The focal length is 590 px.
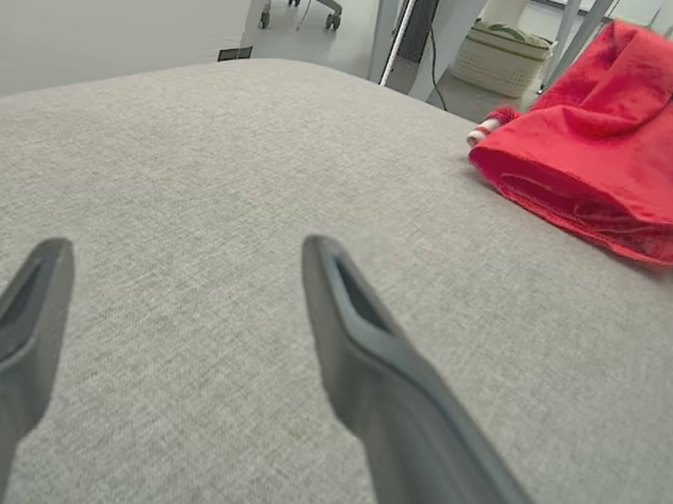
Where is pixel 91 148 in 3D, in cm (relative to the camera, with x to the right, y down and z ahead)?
(-11.0, -4.8, 24.9)

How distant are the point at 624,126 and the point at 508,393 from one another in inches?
9.16

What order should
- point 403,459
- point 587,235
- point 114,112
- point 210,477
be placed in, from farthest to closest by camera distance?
point 587,235 > point 114,112 > point 210,477 > point 403,459

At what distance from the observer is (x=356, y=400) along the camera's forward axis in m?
0.09

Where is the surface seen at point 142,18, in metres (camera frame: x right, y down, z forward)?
(-0.199, -0.251, 0.581)

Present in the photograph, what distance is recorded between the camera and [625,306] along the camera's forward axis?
298 millimetres

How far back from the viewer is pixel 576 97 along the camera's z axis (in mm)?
397

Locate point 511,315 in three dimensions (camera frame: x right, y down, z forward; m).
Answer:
(0.063, 0.024, 0.250)

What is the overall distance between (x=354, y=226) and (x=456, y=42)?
3.265ft

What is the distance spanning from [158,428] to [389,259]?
0.13 meters

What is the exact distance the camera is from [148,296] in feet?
0.58

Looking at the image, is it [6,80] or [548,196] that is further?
[6,80]

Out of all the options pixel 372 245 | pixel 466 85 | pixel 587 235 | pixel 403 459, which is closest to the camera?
pixel 403 459

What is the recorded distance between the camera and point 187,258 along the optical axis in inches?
7.88

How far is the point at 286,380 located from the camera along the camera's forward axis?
0.17 m

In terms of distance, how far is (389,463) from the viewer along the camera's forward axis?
7.9 cm

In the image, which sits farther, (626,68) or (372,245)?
(626,68)

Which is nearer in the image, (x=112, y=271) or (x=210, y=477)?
(x=210, y=477)

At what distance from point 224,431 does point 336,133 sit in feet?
0.81

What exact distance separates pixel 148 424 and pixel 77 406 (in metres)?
0.02

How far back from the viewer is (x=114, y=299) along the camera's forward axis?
6.67 inches

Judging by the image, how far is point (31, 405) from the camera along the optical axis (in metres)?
0.07

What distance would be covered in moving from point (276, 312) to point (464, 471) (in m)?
0.12
